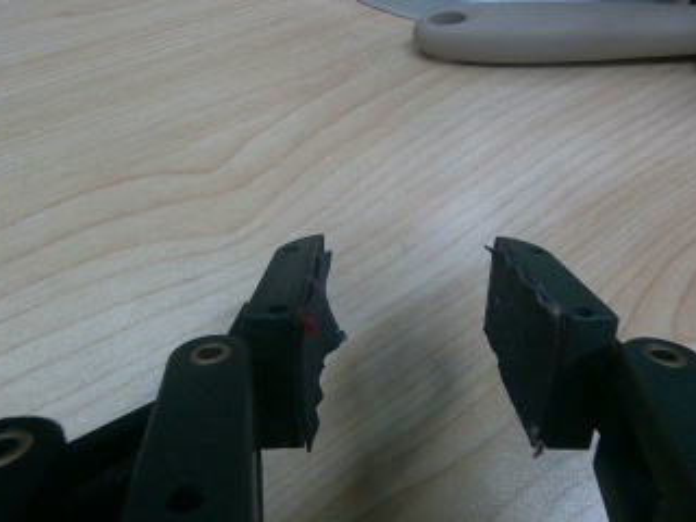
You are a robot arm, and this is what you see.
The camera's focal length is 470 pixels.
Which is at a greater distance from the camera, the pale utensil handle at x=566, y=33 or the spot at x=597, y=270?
The pale utensil handle at x=566, y=33 sits farther back.
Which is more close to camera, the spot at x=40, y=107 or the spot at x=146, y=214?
I'd say the spot at x=146, y=214.
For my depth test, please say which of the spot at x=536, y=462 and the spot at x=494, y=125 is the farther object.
Farther: the spot at x=494, y=125
